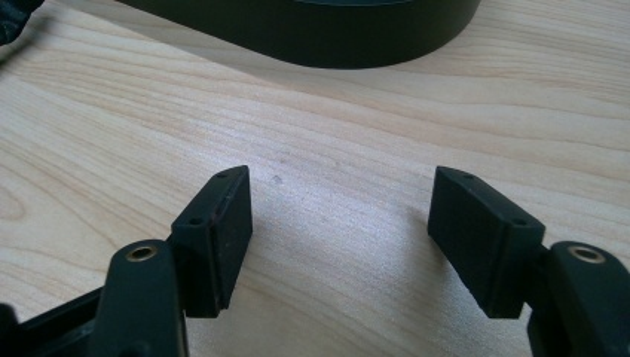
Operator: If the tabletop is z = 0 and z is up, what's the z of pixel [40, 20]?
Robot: 0.000 m
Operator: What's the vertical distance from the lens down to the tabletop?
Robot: 0.102 m
